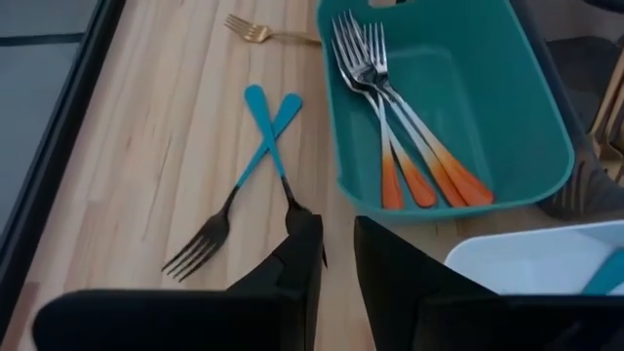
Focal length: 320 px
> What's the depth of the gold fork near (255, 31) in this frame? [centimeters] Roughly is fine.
37cm
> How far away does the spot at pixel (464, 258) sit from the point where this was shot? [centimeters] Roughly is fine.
19cm
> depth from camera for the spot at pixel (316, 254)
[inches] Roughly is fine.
3in
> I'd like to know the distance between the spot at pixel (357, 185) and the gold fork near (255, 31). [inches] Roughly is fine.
9in
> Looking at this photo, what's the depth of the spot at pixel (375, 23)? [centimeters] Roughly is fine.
30cm
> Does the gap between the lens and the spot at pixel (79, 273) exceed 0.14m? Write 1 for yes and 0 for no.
1
